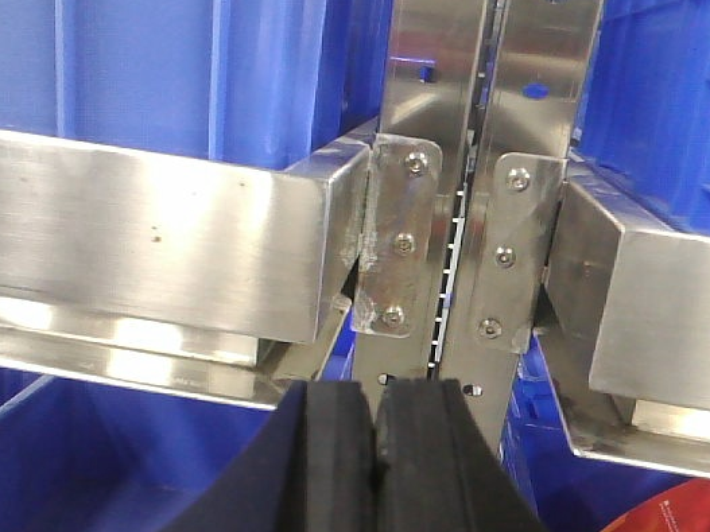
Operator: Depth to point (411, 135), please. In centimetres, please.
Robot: 33.1 centimetres
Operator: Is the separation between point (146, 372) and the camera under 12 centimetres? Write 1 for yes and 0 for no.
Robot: 0
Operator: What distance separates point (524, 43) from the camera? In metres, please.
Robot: 0.338 metres
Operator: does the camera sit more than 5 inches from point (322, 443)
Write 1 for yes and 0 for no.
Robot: 0
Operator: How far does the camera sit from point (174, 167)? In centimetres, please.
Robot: 24.8 centimetres
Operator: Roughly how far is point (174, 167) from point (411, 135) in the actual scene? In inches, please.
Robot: 5.1 inches
